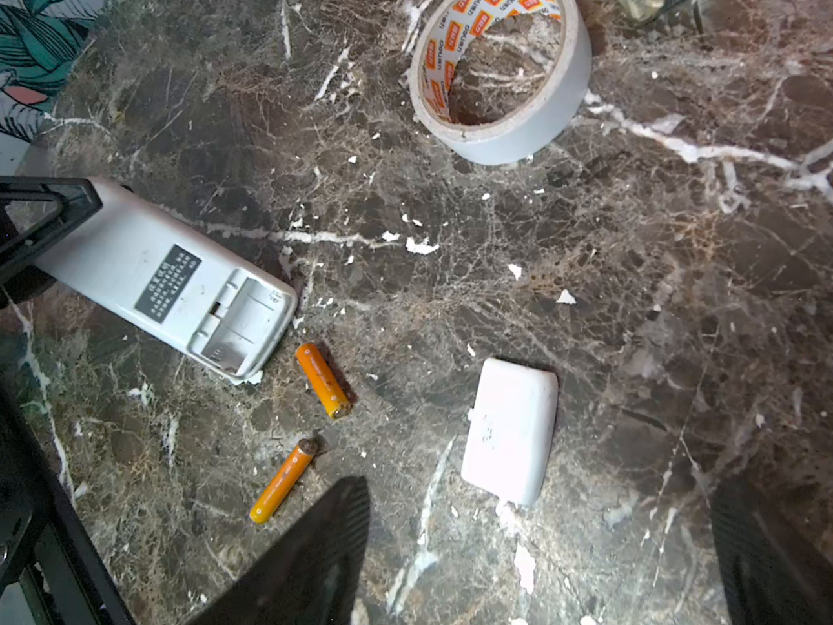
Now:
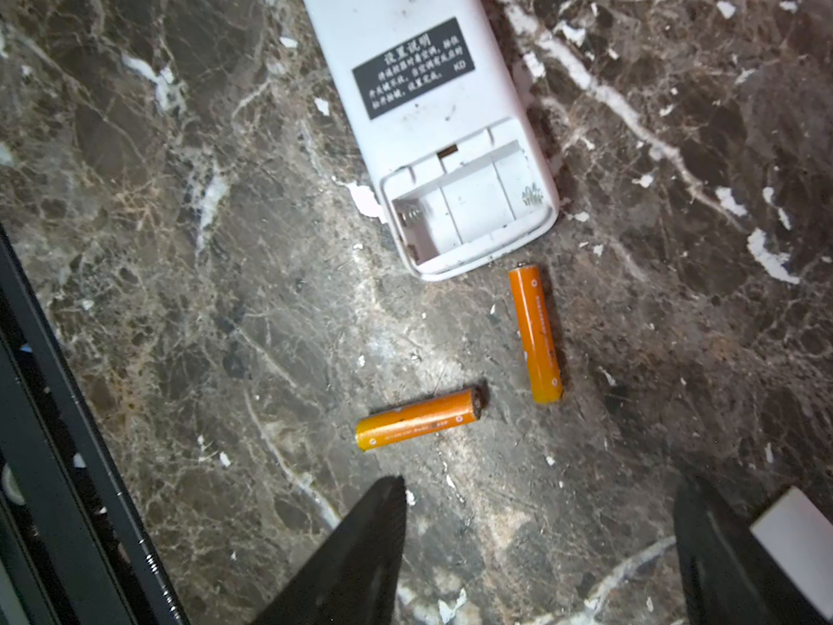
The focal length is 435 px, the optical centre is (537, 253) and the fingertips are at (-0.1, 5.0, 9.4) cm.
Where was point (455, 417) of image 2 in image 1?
[297, 464]
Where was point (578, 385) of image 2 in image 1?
[360, 394]
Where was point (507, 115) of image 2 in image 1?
[234, 269]
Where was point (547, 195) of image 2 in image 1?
[280, 290]
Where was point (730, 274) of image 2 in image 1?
[406, 270]
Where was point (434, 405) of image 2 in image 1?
[284, 465]
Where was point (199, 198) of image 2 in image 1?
[166, 439]
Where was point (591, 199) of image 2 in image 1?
[330, 289]
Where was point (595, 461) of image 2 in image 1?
[386, 434]
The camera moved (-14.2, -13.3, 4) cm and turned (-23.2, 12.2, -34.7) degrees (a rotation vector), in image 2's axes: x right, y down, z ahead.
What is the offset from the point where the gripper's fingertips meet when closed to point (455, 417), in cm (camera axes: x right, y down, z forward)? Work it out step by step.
Match in image 1: (297, 464)
Lens distortion: small
Corrected for the turn = (297, 464) rotated by (23.2, -12.2, 34.7) degrees = (138, 81)
Shift in y = 81 - 417 = -336 px
Pixels from centre = 81 - 253 = -172 px
Depth = (focal length × move down - pixels from centre × move ahead) / shift = (435 × (-13.3) - (-172) × 4) / (-336) = (-5785.5 - (-688)) / (-336) = -5097.5 / (-336) = 15.2 cm
Right of the camera ≈ -2.9 cm
Down from the camera ≈ 5.4 cm
From the fingertips = (right, down, depth) - fingertips = (-2.9, 5.4, 15.2) - (-0.1, 5.0, 9.4) = (-2.8, 0.4, 5.8) cm
Between the fingers? no
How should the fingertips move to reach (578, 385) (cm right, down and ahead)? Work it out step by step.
Match in image 1: (360, 394)
Lens distortion: small
Corrected for the turn = (360, 394) rotated by (23.2, -12.2, 34.7) degrees = (241, 57)
Shift in x = 241 - 578 = -337 px
Pixels from centre = 241 - 537 = -296 px
Depth = (focal length × move right - pixels from centre × move ahead) / shift = (435 × (-14.2) - (-296) × 4) / (-337) = (-6177 - (-1184)) / (-337) = -4993 / (-337) = 14.8 cm
Right of the camera ≈ 1.4 cm
Down from the camera ≈ 4.2 cm
From the fingertips = (right, down, depth) - fingertips = (1.4, 4.2, 14.8) - (-0.1, 5.0, 9.4) = (1.5, -0.8, 5.4) cm
Between the fingers? no
